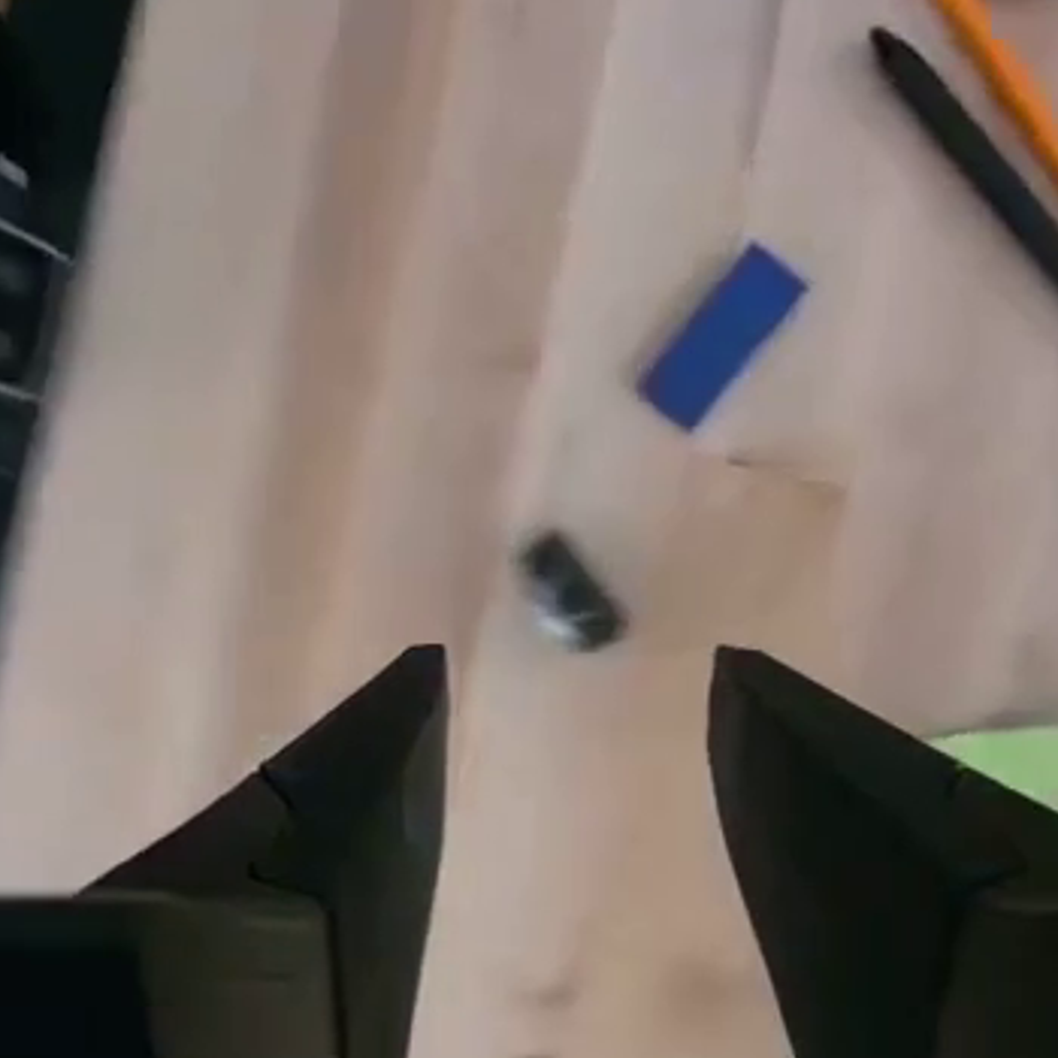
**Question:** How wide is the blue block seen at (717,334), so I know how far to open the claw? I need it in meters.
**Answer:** approximately 0.019 meters

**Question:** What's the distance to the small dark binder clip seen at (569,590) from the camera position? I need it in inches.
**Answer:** approximately 10.5 inches

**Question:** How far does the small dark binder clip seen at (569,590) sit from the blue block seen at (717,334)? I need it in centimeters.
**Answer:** approximately 8.0 centimeters

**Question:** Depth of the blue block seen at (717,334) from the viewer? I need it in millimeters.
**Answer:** approximately 265 millimeters

